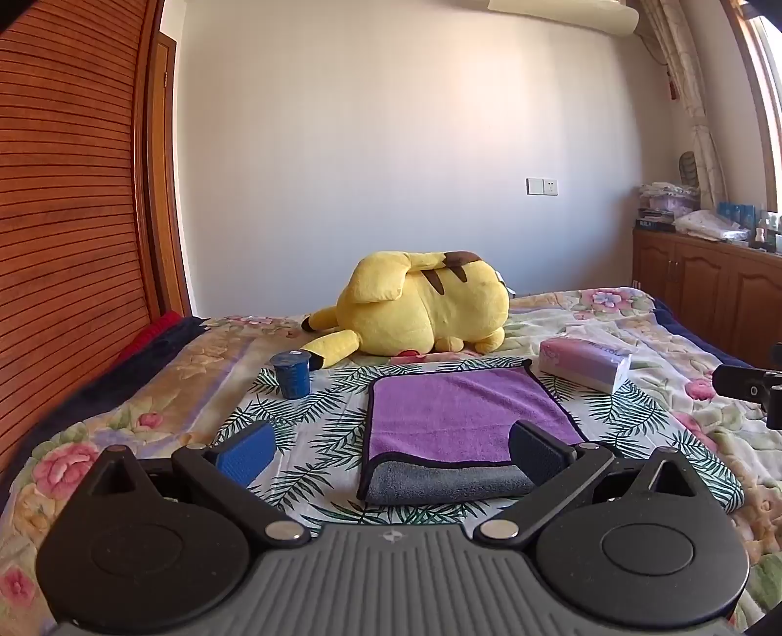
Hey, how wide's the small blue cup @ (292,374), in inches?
Roughly 2.2 inches
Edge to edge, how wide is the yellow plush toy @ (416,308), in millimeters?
Roughly 207 millimeters
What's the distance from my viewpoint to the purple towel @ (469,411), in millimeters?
Roughly 492 millimeters
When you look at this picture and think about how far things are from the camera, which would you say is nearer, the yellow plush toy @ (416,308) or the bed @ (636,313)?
The yellow plush toy
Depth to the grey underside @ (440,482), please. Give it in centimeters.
Roughly 34.0 centimeters
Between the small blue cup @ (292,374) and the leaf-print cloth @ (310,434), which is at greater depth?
The small blue cup
